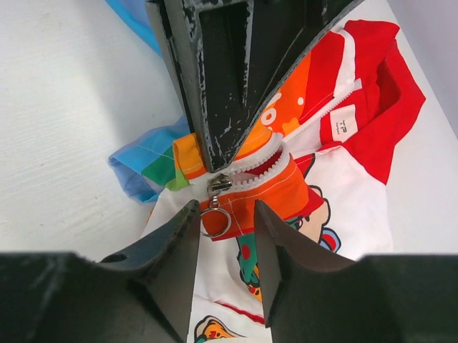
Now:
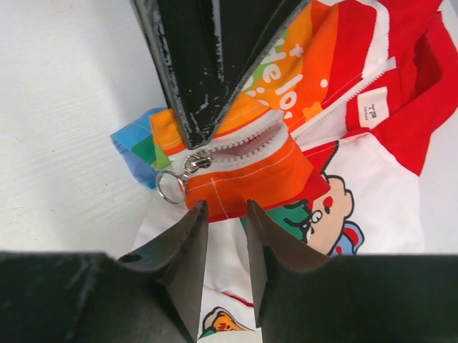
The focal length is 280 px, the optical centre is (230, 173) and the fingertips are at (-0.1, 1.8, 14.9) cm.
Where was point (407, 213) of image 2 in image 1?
[377, 218]
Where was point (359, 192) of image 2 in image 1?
[334, 200]
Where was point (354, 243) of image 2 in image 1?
[332, 248]
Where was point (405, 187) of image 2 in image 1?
[374, 195]
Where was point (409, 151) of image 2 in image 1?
[376, 162]
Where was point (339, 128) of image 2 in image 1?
[315, 142]
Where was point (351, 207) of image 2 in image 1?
[327, 215]
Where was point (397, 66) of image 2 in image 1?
[363, 86]
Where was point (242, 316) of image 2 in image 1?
[233, 324]
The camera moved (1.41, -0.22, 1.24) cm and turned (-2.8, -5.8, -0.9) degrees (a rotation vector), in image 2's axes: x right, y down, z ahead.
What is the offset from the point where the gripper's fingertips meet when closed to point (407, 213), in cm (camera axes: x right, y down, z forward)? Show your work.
Match in image 1: (377, 218)
Lens distortion: small
Corrected for the turn = (377, 218) rotated by (2.8, 5.8, 0.9) degrees = (413, 209)
Shift in x = 413 - 407 = 6 px, too small to triangulate
Depth by eye ≈ 30.0 cm
Right of the camera ≈ 19.3 cm
Down from the camera ≈ 4.3 cm
Offset = (right, down, depth) - fingertips = (19.3, 4.3, 30.0) - (-0.1, 1.8, 14.9) = (19.4, 2.5, 15.1) cm
Would the fingertips close on that exact spot? no
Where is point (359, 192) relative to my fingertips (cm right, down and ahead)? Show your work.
Match in image 1: (334, 200)
Lens distortion: small
Corrected for the turn = (334, 200) rotated by (2.8, 5.8, 0.9) degrees = (367, 189)
Shift in x = 367 - 359 = 8 px, too small to triangulate
Depth by eye ≈ 29.0 cm
Right of the camera = (x - centre x) * depth / focal length = (359 - 230) * 29.0 / 280 = 13.4 cm
Down from the camera = (y - centre y) * depth / focal length = (192 - 173) * 29.0 / 280 = 2.0 cm
Offset = (right, down, depth) - fingertips = (13.4, 2.0, 29.0) - (-0.1, 1.8, 14.9) = (13.5, 0.2, 14.1) cm
Would the fingertips close on that exact spot? no
